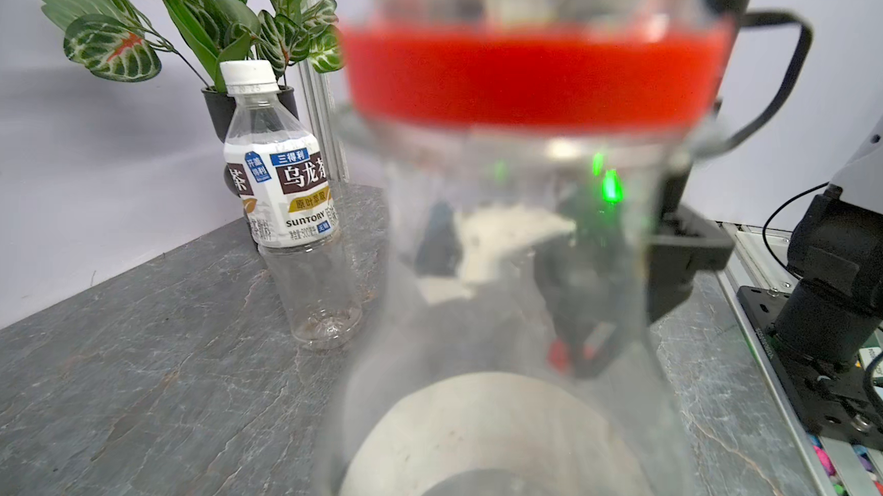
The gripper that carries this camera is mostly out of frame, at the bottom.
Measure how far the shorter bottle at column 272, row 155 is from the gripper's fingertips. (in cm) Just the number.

23.5

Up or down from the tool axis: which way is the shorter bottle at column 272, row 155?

up

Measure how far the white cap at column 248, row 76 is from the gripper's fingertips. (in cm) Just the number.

25.7

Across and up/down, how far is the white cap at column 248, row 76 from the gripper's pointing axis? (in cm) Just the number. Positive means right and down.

[-14.7, -10.1]

